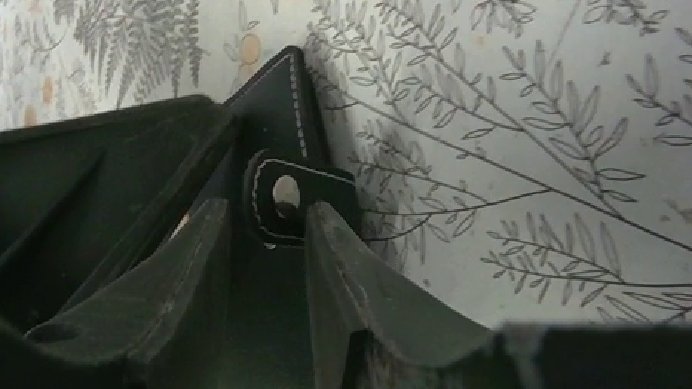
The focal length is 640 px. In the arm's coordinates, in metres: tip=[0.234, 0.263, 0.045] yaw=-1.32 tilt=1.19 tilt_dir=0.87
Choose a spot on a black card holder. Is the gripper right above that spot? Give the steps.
Black card holder: pixel (266, 360)
Where the gripper would land: (392, 203)
Offset right in the picture ~ -0.039 m
Offset up in the picture ~ -0.050 m
Picture right, in the arm's axes = (cos(yaw), sin(yaw)) = (cos(-1.32), sin(-1.32)) = (0.248, -0.969)
Picture up, in the arm's axes = (-sin(yaw), cos(yaw)) = (0.969, 0.248)
Move = offset right * picture right + offset up * picture up = -0.039 * (0.248, -0.969) + (-0.050) * (0.969, 0.248) = (-0.058, 0.025) m
Target = tip + move = (0.234, 0.263) + (-0.058, 0.025) = (0.176, 0.288) m
Length of the move = sqrt((-0.058)**2 + 0.025**2) = 0.063 m
Lined up (within 0.02 m)? 0.063 >= 0.02, so no
